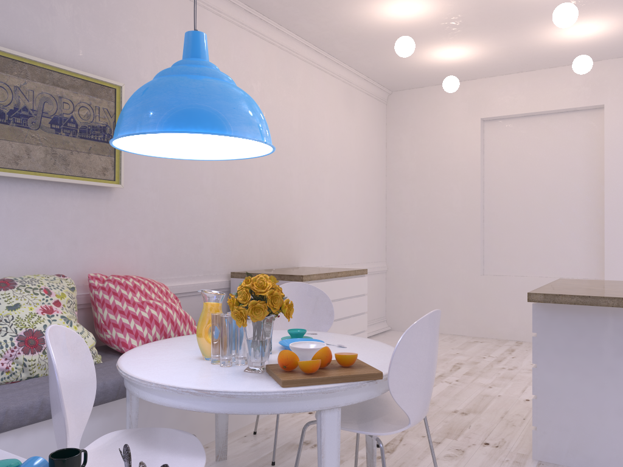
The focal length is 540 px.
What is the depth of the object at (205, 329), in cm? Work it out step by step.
Edge pixels: (217, 291), (205, 360)
Real span ~ 27.1 cm
Span in the image = sqrt((217 - 205)**2 + (360 - 291)**2) = 70 px
Distance from the camera = focal length * real span / span in the image = 540 * 27.1 / 70 = 209.1 cm
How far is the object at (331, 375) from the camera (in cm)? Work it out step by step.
Edge pixels: (270, 376), (377, 369)
Real span ~ 36.4 cm
Span in the image = sqrt((377 - 270)**2 + (376 - 369)**2) = 107 px
Distance from the camera = focal length * real span / span in the image = 540 * 36.4 / 107 = 183.7 cm
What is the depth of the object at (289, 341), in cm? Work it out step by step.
Edge pixels: (280, 344), (323, 341)
Real span ~ 18.8 cm
Span in the image = sqrt((323 - 280)**2 + (344 - 341)**2) = 43 px
Distance from the camera = focal length * real span / span in the image = 540 * 18.8 / 43 = 236.1 cm
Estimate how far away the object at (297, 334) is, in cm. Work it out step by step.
Edge pixels: (287, 331), (306, 331)
Real span ~ 8.6 cm
Span in the image = 306 - 287 = 19 px
Distance from the camera = focal length * real span / span in the image = 540 * 8.6 / 19 = 244.4 cm
